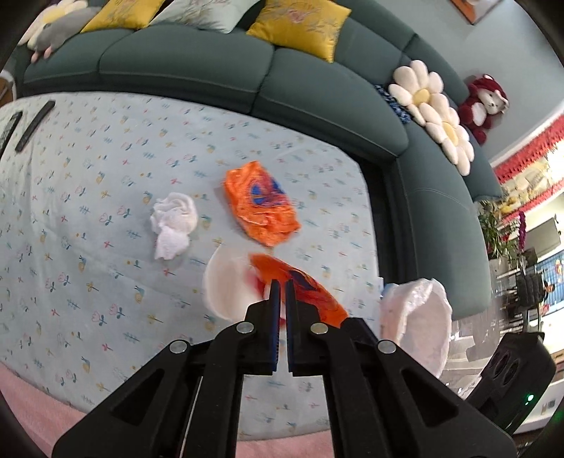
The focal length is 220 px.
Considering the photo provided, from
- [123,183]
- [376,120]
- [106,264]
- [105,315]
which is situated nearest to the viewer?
[105,315]

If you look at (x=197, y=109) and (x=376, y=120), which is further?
(x=376, y=120)

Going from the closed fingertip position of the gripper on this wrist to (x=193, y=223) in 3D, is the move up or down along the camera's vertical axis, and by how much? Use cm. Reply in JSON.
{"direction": "up", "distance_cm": 4.3}

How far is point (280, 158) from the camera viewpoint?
15.32 inches

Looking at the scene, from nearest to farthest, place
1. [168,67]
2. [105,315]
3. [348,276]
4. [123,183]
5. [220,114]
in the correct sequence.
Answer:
[105,315] < [123,183] < [348,276] < [220,114] < [168,67]

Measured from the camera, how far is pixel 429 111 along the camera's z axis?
0.965m

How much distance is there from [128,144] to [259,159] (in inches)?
9.36

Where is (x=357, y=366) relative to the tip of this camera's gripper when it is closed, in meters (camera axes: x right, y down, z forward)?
(0.025, 0.011, -0.072)

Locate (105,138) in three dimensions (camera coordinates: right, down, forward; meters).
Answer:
(-0.310, -0.159, 0.261)

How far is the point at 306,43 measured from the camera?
2.401ft

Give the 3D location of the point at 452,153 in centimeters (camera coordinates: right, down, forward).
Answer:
(99.2, -44.6, 92.9)

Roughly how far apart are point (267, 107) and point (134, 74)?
0.540m

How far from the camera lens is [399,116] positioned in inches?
34.61

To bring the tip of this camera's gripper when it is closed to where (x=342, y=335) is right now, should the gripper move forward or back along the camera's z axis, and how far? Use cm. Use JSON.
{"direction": "back", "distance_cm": 5.4}

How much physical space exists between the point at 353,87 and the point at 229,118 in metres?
0.694

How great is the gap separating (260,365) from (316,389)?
0.266 metres

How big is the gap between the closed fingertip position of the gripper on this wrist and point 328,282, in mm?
216

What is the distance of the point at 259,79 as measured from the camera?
24.79 inches

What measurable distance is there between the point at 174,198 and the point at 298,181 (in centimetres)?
21.7

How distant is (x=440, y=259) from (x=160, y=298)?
792 millimetres

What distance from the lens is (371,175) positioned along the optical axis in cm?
119.5

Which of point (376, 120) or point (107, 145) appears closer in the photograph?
point (107, 145)

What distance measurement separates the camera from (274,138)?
404 millimetres

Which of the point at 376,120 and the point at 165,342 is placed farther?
the point at 376,120

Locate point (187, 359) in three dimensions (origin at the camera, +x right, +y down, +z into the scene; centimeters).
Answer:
(-3.5, 4.7, 6.3)

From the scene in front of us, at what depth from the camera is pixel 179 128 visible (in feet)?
1.081

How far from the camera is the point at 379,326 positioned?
333 mm
